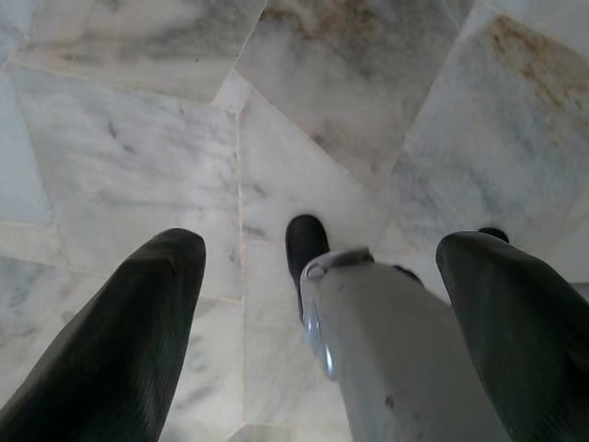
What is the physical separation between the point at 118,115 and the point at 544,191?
721 mm

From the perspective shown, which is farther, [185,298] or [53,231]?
[53,231]

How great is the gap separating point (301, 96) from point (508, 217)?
40.4 cm

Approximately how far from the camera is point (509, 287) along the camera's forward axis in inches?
2.88

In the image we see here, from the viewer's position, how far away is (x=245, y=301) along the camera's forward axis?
25.00 inches

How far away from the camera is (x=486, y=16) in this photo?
0.60 meters

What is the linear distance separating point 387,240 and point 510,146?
0.845 feet

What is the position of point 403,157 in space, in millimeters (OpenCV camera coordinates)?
(173, -100, 618)

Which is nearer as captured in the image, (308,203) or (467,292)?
(467,292)

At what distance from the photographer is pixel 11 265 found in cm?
62.5

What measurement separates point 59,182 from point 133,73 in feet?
0.72

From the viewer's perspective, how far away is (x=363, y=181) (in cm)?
61.9

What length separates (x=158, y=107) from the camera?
603 mm

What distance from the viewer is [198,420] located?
65.5cm

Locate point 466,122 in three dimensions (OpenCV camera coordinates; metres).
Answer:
(0.277, -0.158, 0.616)

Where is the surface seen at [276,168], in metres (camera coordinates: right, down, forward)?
(-0.037, -0.083, 0.615)

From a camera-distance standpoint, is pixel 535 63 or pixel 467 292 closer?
pixel 467 292

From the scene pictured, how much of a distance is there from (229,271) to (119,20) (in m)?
0.44

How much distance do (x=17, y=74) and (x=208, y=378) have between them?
59.7cm

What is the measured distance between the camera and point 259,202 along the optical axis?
61.9 cm

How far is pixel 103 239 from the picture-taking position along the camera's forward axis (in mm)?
621
